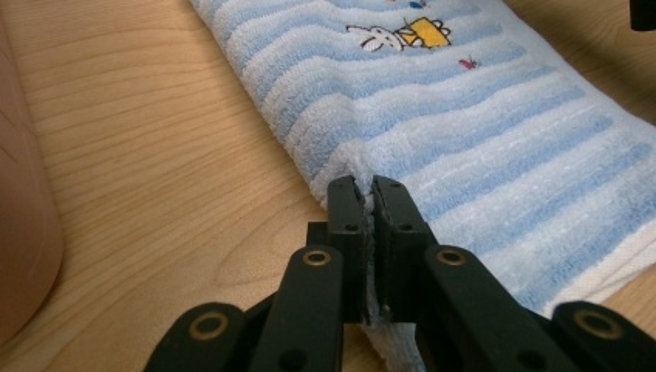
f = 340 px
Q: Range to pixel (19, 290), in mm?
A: The camera is 83 millimeters from pixel (19, 290).
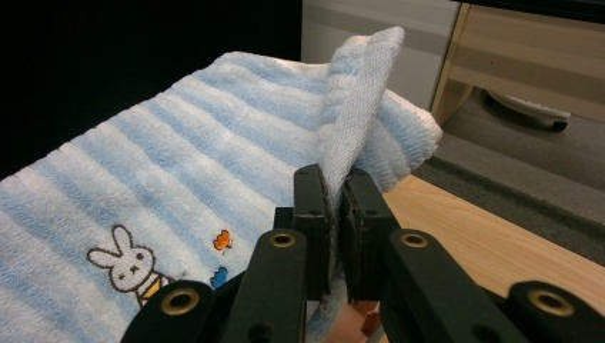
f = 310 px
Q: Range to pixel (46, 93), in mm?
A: The camera is 844 millimeters from pixel (46, 93).
